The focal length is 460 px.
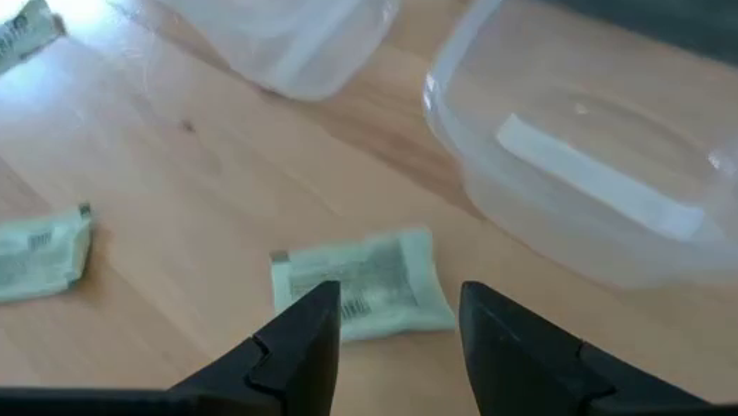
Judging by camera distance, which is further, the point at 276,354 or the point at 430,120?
the point at 430,120

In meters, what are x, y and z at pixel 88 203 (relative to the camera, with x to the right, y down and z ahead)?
(-0.122, -0.002, 0.191)

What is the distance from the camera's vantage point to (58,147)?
20.7 centimetres

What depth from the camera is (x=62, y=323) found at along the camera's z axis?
17.1 centimetres

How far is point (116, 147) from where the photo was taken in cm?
20.0

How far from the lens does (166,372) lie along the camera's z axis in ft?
0.51

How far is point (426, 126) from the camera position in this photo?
0.572ft

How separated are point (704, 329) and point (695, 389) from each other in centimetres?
1.7

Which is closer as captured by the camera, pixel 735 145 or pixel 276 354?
pixel 276 354

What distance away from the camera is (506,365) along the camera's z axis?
80 millimetres

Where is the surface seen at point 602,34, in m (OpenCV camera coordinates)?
(0.087, -0.065, 0.177)

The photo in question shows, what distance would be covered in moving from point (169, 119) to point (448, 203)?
0.13m

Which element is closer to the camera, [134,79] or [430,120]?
[430,120]

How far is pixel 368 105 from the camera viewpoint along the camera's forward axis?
0.600 ft

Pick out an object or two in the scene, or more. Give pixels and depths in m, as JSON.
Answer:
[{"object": "bin", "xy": [603, 179], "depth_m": 0.151}]

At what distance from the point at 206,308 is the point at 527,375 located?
0.406 ft

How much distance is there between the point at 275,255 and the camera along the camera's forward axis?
0.542 ft

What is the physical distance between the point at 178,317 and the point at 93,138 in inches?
3.99
